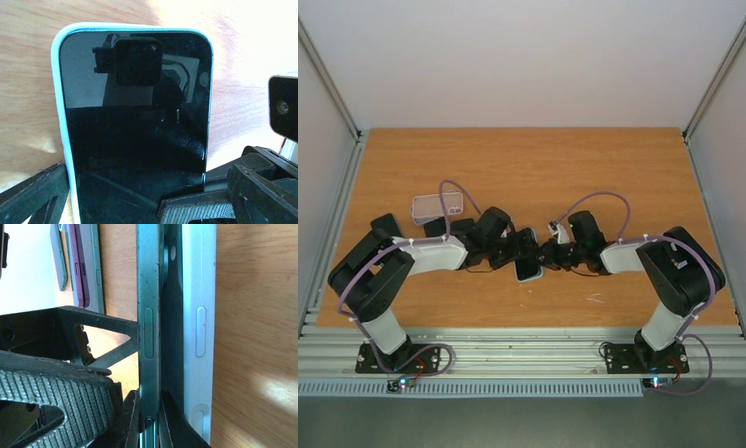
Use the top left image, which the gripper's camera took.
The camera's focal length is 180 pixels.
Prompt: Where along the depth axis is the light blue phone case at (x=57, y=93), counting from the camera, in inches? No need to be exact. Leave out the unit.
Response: 3

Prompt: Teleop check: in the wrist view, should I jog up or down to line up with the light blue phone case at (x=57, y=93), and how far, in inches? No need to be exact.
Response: 2 up

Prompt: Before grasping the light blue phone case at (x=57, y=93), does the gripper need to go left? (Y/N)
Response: Y

